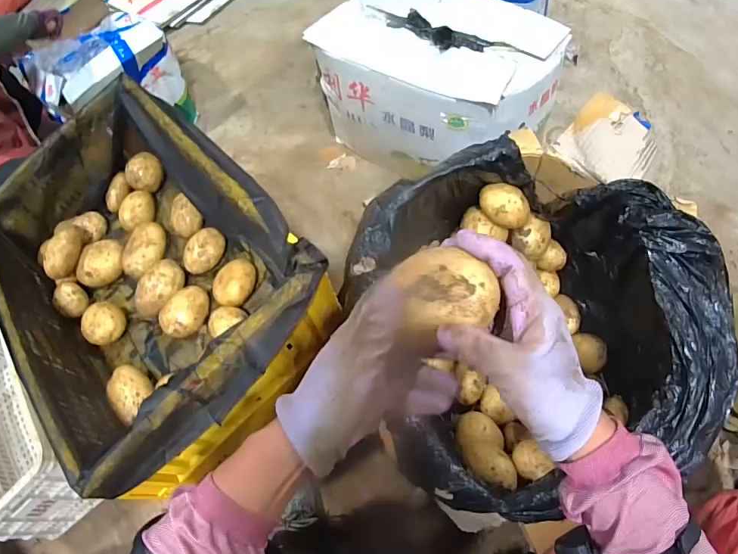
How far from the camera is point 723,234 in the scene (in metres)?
0.94

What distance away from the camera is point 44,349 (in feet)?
1.89

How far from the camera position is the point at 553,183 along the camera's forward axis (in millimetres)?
683

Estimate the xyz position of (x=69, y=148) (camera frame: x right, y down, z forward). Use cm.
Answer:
(-55.5, -24.8, 71.0)

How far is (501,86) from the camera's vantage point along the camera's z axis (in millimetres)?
710

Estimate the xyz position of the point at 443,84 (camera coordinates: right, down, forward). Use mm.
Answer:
(122, -326, 731)

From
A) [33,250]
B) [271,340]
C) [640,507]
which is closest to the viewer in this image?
[640,507]

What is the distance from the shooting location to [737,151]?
1081mm

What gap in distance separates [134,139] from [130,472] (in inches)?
25.07

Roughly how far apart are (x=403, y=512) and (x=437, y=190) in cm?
57.8

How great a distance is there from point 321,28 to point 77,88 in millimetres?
569

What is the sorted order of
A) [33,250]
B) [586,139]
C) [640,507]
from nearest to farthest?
[640,507], [586,139], [33,250]

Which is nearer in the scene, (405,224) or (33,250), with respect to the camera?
(405,224)

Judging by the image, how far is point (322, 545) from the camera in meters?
0.76

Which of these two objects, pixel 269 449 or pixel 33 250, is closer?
pixel 269 449

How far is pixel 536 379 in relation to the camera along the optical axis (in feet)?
0.90

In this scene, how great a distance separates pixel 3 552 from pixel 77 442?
32.54 inches

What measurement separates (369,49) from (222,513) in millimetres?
799

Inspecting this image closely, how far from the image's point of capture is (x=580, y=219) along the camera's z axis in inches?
27.25

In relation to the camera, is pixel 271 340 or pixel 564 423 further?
pixel 271 340

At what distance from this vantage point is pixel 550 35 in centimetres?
77.9

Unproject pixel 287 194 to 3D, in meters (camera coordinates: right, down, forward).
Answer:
(-0.197, -0.200, 1.105)

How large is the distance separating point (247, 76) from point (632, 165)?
1128 mm
